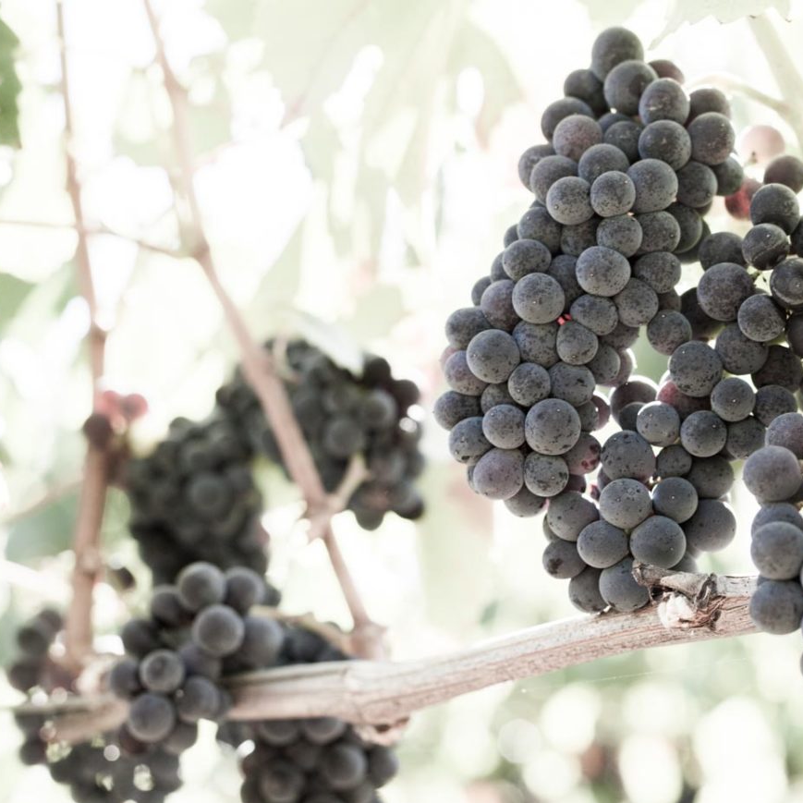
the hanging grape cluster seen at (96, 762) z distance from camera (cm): 67.5
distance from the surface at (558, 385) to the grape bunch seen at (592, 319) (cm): 2.0
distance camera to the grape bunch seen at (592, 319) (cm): 48.6
